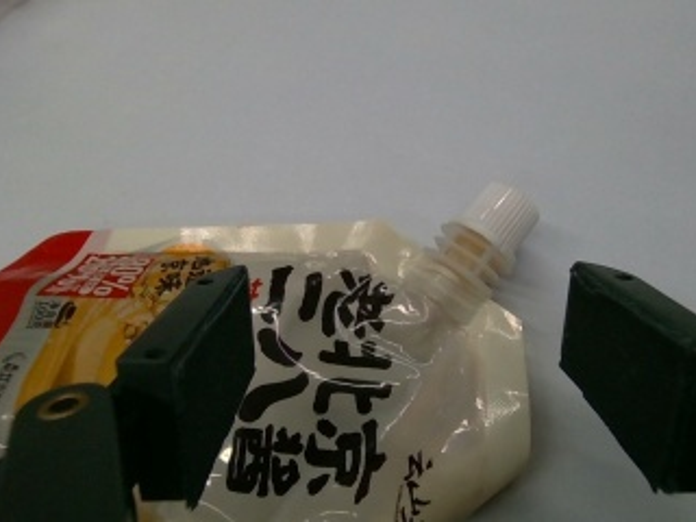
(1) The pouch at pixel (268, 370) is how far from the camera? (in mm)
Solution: 118
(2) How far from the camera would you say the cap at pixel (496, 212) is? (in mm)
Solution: 126
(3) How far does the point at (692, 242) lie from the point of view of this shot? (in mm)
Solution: 128
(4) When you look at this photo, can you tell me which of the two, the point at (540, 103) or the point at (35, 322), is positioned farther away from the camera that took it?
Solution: point at (540, 103)
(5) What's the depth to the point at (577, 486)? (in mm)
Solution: 104
